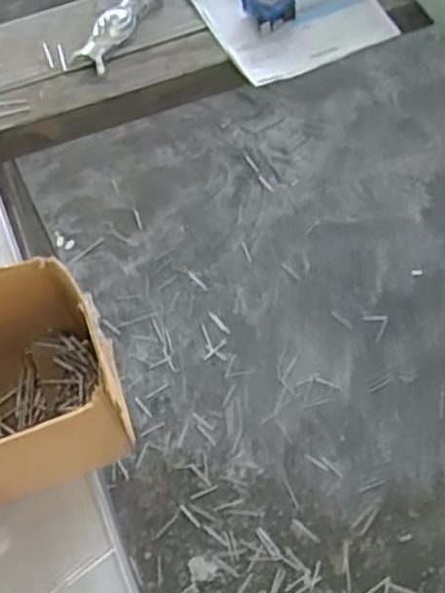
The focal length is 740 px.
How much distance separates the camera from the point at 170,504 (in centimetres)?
125.5

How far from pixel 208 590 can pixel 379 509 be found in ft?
0.991

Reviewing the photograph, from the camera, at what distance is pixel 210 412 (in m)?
1.333

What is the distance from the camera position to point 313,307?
1411 mm

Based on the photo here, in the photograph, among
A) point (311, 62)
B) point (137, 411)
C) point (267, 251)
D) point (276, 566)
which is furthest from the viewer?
point (267, 251)

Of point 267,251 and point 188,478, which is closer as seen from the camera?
point 188,478

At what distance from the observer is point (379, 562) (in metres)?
1.200

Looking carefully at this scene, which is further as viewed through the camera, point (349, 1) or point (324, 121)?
point (324, 121)

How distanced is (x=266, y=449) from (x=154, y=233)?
491 mm

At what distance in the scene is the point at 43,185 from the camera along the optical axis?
5.043 ft

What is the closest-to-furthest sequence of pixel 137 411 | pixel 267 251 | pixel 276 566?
pixel 276 566 → pixel 137 411 → pixel 267 251

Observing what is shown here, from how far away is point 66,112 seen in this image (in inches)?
35.57

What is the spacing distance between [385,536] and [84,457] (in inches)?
29.60

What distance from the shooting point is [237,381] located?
1351 mm

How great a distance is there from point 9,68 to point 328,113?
2.810ft

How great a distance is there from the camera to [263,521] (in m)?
1.238

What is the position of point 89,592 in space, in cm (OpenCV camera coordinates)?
(-10.6, 23.4, 60.1)

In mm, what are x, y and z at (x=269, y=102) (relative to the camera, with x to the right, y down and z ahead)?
(103, -425, 1615)

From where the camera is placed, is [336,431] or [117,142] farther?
[117,142]

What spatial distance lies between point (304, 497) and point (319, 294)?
379 millimetres

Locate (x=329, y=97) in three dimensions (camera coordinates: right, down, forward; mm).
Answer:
(236, -440, 1629)

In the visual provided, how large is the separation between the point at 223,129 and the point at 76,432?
1.140 meters

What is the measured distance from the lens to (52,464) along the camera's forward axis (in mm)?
584
